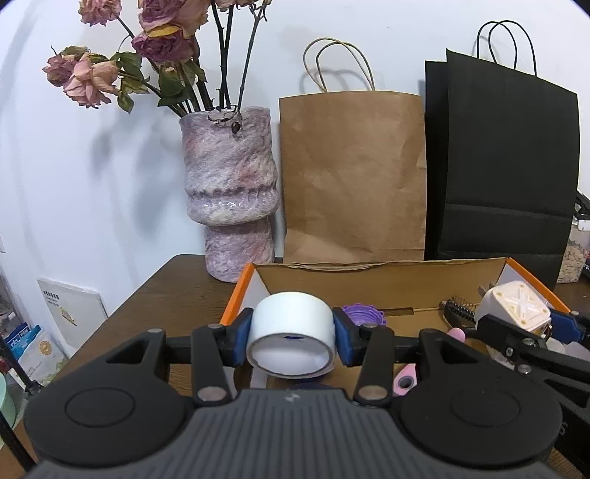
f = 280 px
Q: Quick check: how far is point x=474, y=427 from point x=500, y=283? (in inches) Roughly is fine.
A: 13 in.
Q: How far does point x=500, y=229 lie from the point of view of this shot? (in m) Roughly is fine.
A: 0.30 m.
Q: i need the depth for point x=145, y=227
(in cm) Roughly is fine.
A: 52 cm.
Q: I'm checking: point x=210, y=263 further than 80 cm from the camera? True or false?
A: False.
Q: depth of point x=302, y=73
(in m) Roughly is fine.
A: 0.37 m.
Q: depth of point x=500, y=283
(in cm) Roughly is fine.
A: 29 cm.
